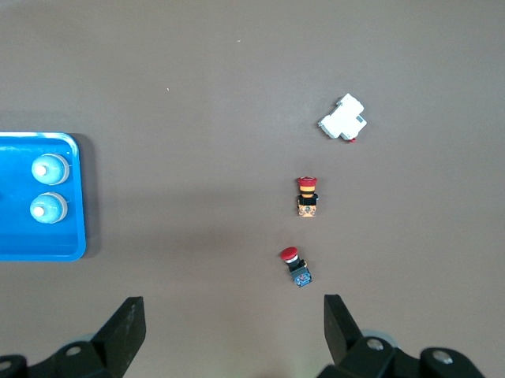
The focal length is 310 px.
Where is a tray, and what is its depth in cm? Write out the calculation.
Location: (27, 239)
Endpoints: (43, 132), (43, 261)
Size in pixels = 261 - 132 = 129 px
True size: about 26.4 cm
Distance from the camera = focal length * true size / size in pixels = 310 * 26.4 / 129 = 63.4 cm
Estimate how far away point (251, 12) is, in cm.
58.0
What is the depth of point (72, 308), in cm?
67.6
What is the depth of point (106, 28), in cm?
58.8
